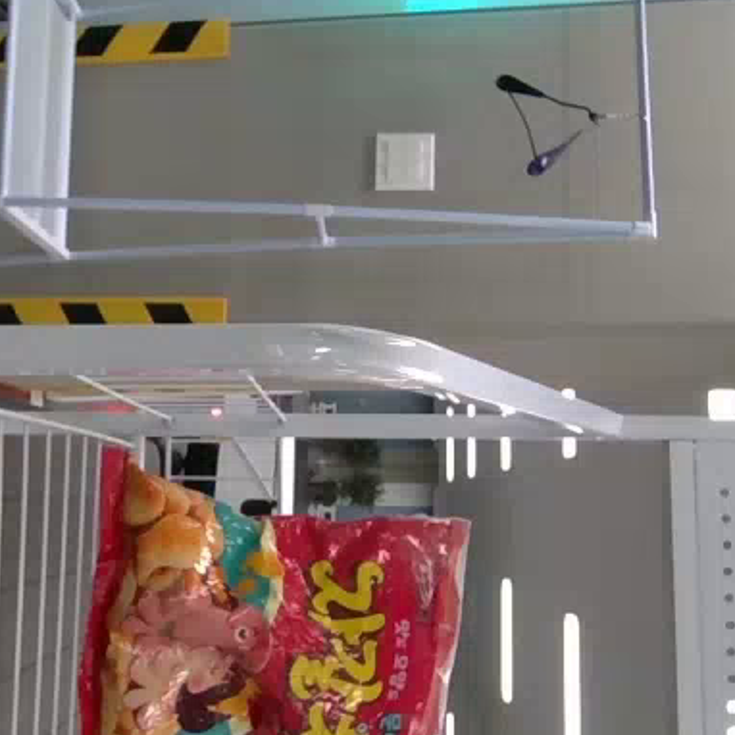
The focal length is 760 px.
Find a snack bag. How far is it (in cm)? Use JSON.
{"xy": [353, 678], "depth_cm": 41.8}
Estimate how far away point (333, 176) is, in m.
1.611
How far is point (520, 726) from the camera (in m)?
5.052
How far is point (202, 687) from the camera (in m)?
0.414
